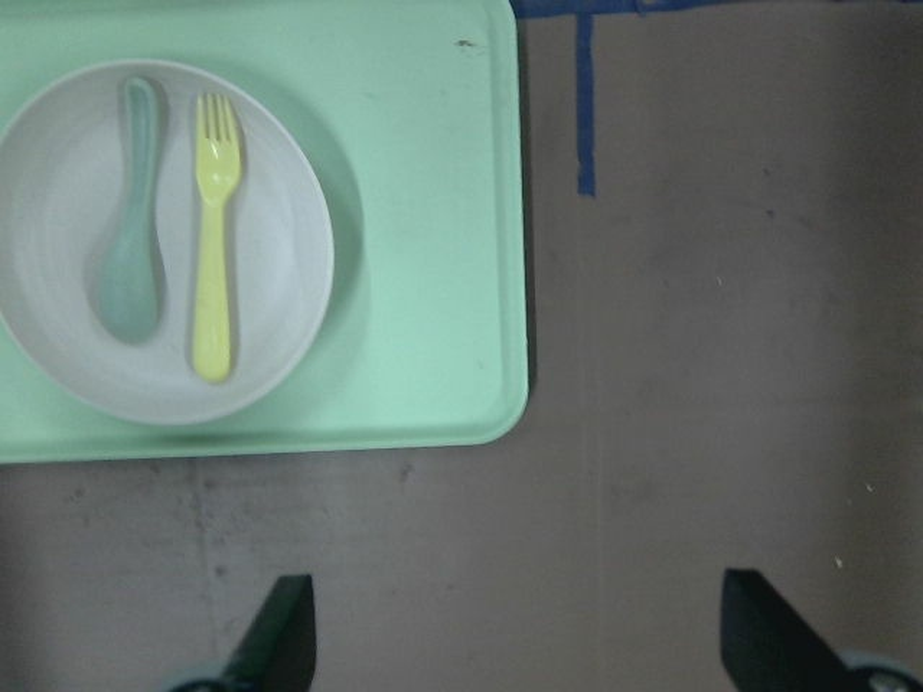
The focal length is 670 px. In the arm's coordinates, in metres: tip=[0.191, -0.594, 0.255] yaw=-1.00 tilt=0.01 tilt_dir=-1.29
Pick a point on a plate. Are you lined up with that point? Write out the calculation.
Plate: at (62, 147)
Going straight down, the gripper lands at: (485, 399)
Gap right in the image ≈ -0.236 m
Gap up in the image ≈ 0.155 m
Image right, in the arm's axes = (cos(yaw), sin(yaw)) = (cos(-1.00), sin(-1.00)) = (0.540, -0.841)
Image up, in the arm's axes = (-sin(yaw), cos(yaw)) = (0.841, 0.540)
Move = gap right × image right + gap up × image up = -0.236 × (0.540, -0.841) + 0.155 × (0.841, 0.540) = (0.003, 0.282) m
Goal = tip + move = (0.191, -0.594) + (0.003, 0.282) = (0.194, -0.312) m
Distance to move = √(0.003² + 0.282²) = 0.282 m
Lined up (within 0.02 m)? 0.282 ≥ 0.02, so no
